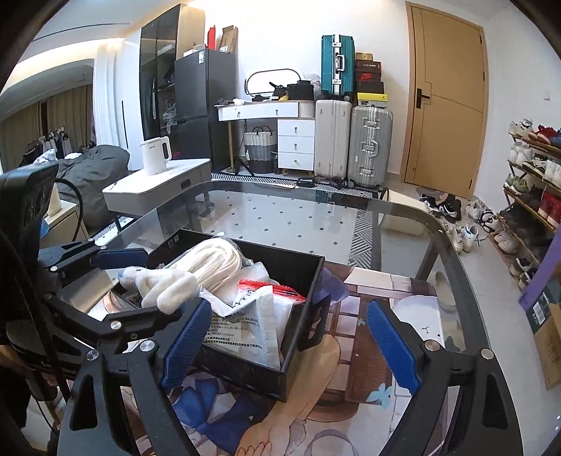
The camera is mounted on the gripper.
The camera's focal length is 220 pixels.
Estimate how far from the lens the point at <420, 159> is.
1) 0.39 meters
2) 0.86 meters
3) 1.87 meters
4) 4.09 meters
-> 3
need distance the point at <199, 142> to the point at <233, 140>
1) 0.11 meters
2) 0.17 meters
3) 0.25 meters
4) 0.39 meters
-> 4
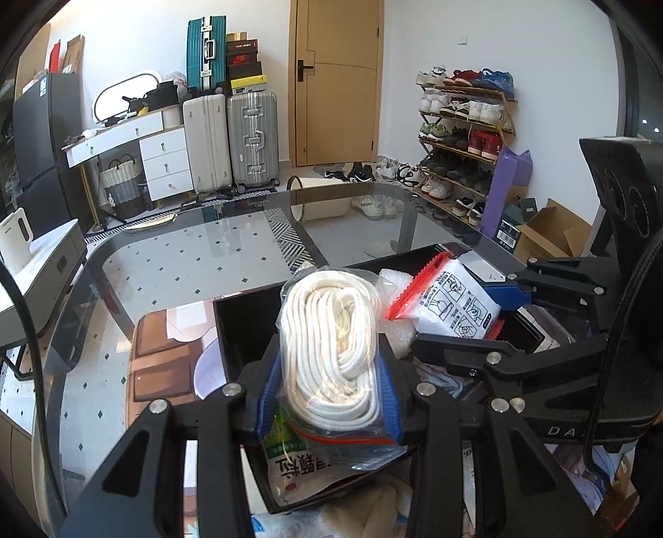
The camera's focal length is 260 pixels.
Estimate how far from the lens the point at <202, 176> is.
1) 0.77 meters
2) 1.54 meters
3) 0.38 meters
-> 2
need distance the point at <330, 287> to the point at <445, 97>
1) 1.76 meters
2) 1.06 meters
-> 1
